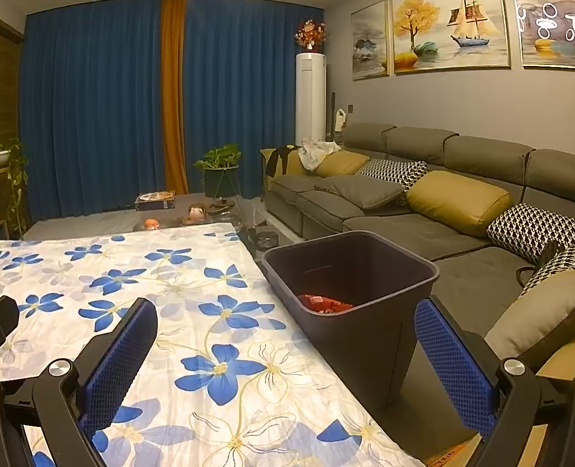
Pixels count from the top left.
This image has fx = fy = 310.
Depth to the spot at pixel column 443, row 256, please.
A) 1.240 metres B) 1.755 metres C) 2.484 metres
A
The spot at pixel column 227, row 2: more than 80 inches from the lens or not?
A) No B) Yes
B
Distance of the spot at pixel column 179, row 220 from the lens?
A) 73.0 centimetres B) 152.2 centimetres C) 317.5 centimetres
B
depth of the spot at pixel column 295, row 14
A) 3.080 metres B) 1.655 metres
A
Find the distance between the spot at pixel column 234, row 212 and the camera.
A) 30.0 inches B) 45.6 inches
B
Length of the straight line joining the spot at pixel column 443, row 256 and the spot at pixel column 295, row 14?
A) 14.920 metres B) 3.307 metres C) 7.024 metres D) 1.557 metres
B
